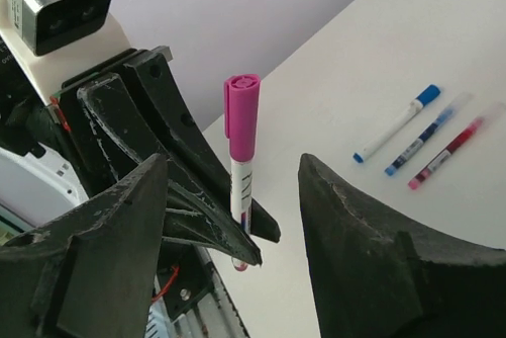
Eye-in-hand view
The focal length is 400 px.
Q1. Trimming one side off the image so that the red-ended pen @ (498, 108) is cut out, which side goes, the left or right?
A1. right

Q2. If the image were rotated 90 degrees counterclockwise, would the magenta cap @ (241, 88) be above or below the red-ended pen @ (498, 108)?
A2. below

Q3. If the photo is flipped horizontally, on which side of the magenta cap @ (241, 88) would the blue-ended pen @ (462, 99) appear: right or left?
A3. left

Q4. Adding atmospheric haze in post, where far objects fade toward gray, which of the magenta cap @ (241, 88) or the red-ended pen @ (498, 108) would fade more toward gray?
A4. the red-ended pen

Q5. Would the magenta cap @ (241, 88) need a longer hook than the red-ended pen @ (498, 108) to pull it in to the camera?
A5. no

